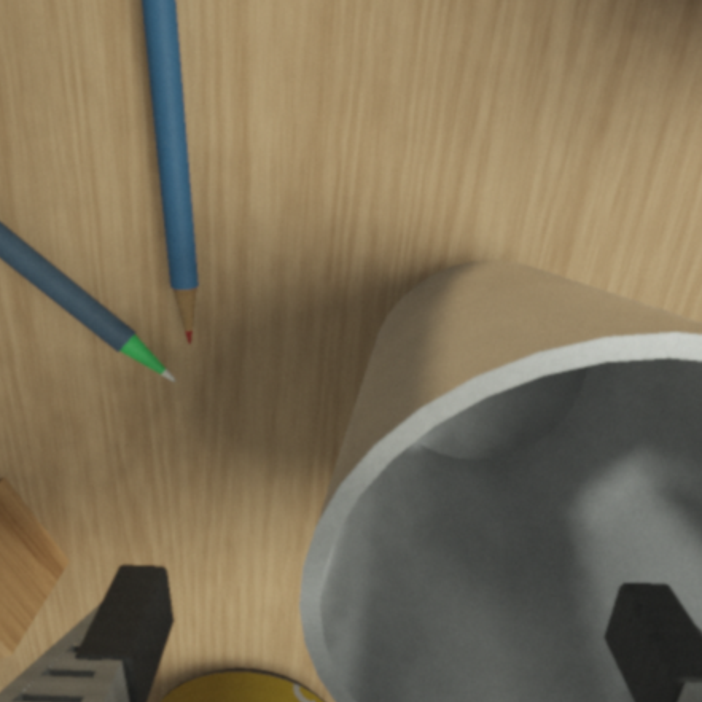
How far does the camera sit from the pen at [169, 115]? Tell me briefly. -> Somewhere near 13.0 centimetres.
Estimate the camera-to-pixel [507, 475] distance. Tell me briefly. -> 16.1 centimetres.
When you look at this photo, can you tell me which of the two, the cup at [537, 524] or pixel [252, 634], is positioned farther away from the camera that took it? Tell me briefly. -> Pixel [252, 634] is further away.
